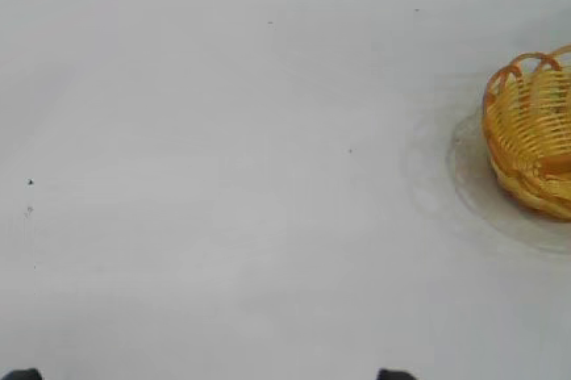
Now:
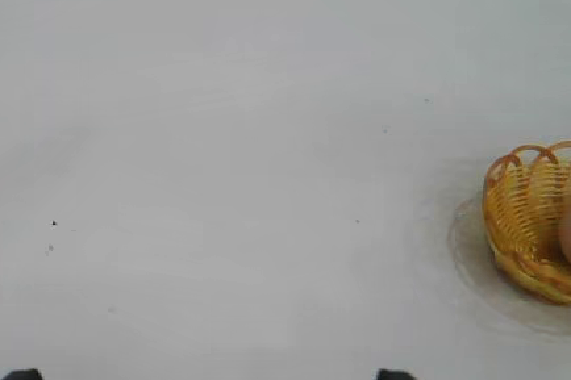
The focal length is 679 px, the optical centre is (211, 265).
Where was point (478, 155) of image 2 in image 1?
[475, 67]
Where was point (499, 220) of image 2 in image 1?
[500, 137]
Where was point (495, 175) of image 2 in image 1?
[494, 89]
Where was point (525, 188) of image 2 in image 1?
[526, 100]
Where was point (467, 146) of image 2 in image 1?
[463, 58]
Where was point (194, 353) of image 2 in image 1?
[189, 303]
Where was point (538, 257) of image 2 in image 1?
[543, 172]
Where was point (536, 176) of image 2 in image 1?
[537, 86]
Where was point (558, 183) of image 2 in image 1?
[561, 91]
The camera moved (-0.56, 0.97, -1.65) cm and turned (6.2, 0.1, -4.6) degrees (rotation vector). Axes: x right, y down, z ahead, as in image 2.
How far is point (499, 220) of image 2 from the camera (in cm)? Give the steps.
In image 1: (500, 137)
Lens distortion: small
Corrected for the turn = (500, 137) rotated by (-6.2, -0.1, 4.6) degrees = (501, 235)
Parallax in y = 235 − 220 = 15 px
Pixels from centre = 235 − 265 = -30 px
Depth = (focal length × move down − pixels from centre × move ahead) ÷ parallax = (679 × 0.97 − (-30) × (-1.65)) ÷ 15 = (658.63 − 49.5) ÷ 15 = 609.13 ÷ 15 = 40.6 cm
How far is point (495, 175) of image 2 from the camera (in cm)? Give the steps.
In image 1: (494, 89)
Lens distortion: small
Corrected for the turn = (494, 89) rotated by (-6.2, -0.1, 4.6) degrees = (497, 188)
Parallax in y = 188 − 175 = 13 px
Pixels from centre = 188 − 265 = -77 px
Depth = (focal length × move down − pixels from centre × move ahead) ÷ parallax = (679 × 0.97 − (-77) × (-1.65)) ÷ 13 = (658.63 − 127.05) ÷ 13 = 531.58 ÷ 13 = 40.9 cm
